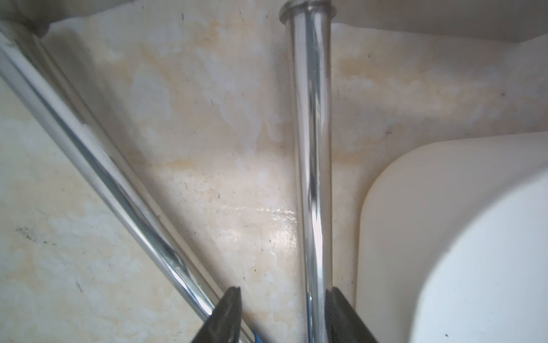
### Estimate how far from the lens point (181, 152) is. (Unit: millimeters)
132 millimeters.

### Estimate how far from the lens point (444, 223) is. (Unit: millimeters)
74 millimeters.

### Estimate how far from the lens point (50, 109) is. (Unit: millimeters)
99 millimeters.

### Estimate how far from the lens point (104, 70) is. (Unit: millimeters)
117 millimeters.

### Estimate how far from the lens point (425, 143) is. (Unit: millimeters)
134 millimeters.

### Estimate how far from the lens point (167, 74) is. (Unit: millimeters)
118 millimeters.

